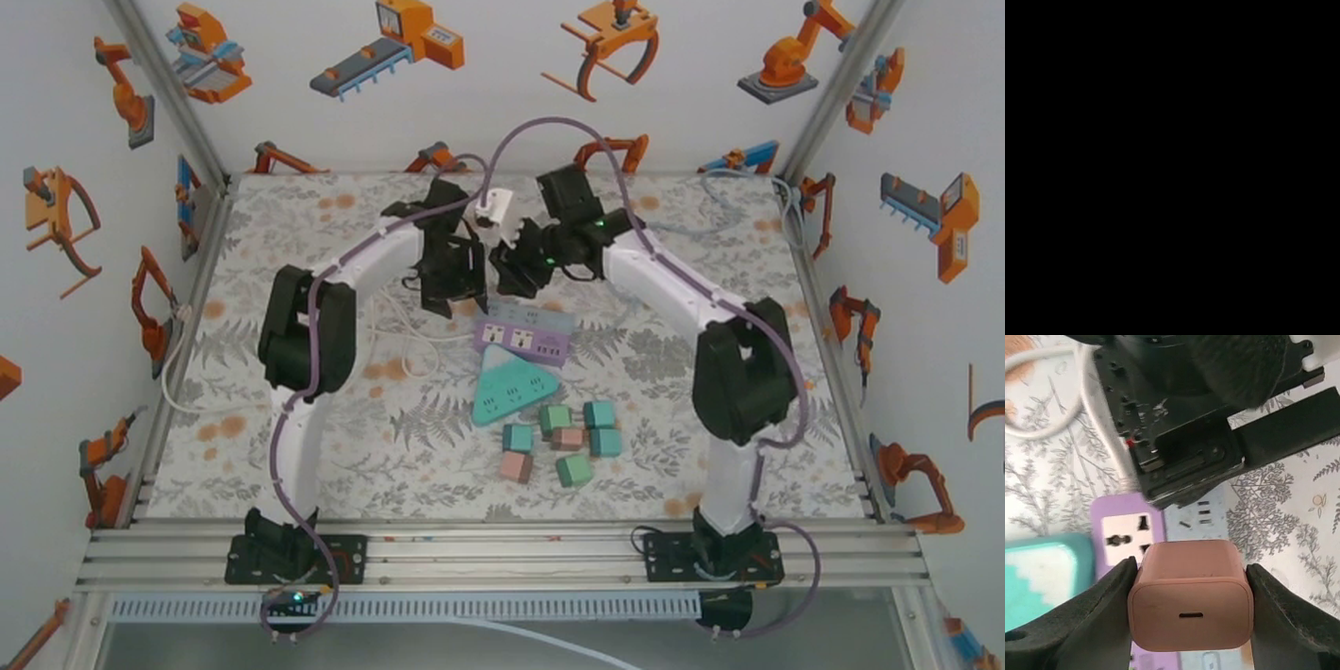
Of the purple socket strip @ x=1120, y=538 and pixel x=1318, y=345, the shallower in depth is pixel x=1318, y=345.
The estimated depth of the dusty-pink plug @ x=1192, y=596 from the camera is 0.12 m.
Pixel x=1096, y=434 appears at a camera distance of 0.29 m.
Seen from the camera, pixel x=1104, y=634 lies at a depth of 0.09 m.
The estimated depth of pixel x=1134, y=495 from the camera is 0.26 m.
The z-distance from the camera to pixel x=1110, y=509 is 0.26 m.
